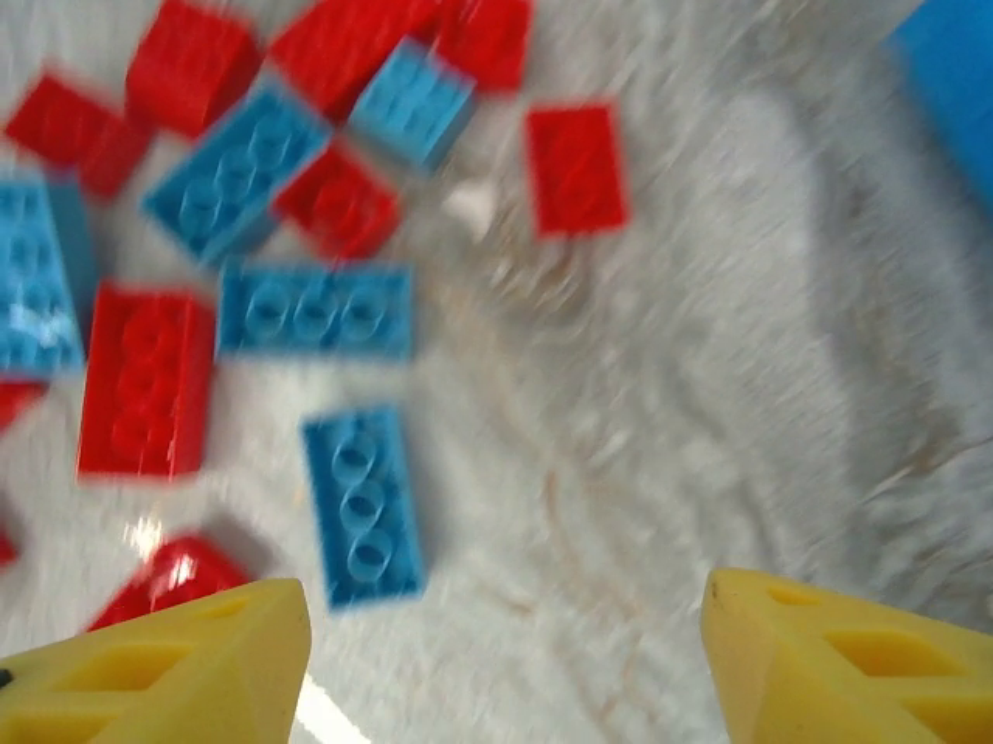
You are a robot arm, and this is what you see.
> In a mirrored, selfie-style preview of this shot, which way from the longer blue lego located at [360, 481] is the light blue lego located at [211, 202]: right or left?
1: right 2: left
1
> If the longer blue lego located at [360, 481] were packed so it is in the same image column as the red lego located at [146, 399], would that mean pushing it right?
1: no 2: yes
1
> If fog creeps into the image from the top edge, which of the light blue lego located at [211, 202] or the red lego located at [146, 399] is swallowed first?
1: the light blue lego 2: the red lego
1
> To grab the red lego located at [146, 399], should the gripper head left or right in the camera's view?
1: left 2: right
1
